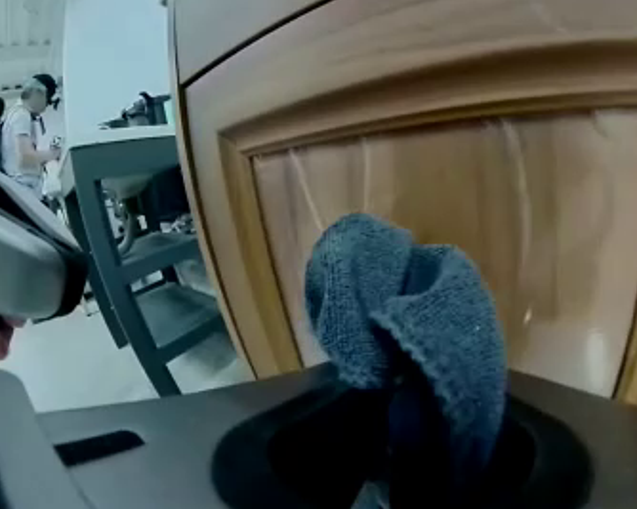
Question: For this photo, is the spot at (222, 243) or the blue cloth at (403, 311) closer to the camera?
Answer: the blue cloth at (403, 311)

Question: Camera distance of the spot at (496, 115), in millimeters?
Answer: approx. 67 millimeters

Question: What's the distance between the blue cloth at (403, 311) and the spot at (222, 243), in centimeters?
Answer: approx. 14.1 centimeters

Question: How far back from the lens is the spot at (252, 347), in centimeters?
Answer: approx. 21.2 centimeters

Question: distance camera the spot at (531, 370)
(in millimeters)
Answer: approx. 89 millimeters

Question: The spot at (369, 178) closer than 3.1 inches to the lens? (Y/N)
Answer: N

